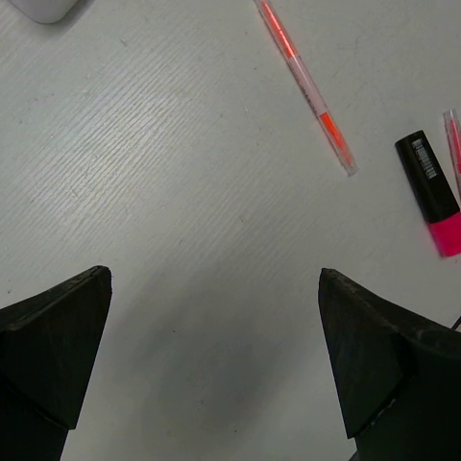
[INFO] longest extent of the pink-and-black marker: 4.2 inches
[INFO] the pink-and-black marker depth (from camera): 11.8 inches
